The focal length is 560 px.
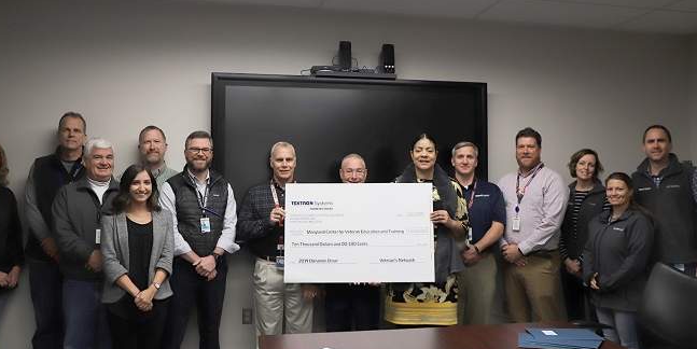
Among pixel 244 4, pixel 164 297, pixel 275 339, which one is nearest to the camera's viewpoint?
pixel 275 339

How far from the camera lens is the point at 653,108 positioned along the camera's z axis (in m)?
4.80

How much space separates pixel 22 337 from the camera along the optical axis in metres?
3.78

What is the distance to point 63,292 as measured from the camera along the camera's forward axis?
3.43m

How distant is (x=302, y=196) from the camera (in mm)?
3294

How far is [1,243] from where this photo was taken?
3.46 meters

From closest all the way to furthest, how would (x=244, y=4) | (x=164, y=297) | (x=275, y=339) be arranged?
1. (x=275, y=339)
2. (x=164, y=297)
3. (x=244, y=4)

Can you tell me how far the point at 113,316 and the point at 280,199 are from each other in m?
1.19

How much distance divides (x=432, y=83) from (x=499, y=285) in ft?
5.32

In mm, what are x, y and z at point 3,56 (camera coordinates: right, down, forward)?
(-2362, -808, 3828)

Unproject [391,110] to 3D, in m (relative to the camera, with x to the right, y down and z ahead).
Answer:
(0.33, -0.48, 4.19)

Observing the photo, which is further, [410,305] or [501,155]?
[501,155]

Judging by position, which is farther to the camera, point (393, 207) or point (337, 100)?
point (337, 100)

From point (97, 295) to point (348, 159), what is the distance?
1.79m

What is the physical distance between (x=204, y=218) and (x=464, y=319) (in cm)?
188

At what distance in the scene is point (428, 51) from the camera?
14.4 feet

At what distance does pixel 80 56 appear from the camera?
3.92 m

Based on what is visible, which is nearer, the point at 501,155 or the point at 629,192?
the point at 629,192

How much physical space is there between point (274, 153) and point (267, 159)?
321mm

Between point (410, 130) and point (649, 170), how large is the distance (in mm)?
1667

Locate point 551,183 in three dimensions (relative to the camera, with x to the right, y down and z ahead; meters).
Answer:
(1.36, 0.06, 3.73)

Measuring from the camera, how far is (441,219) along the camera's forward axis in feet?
10.5

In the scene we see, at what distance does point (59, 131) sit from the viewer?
367 cm
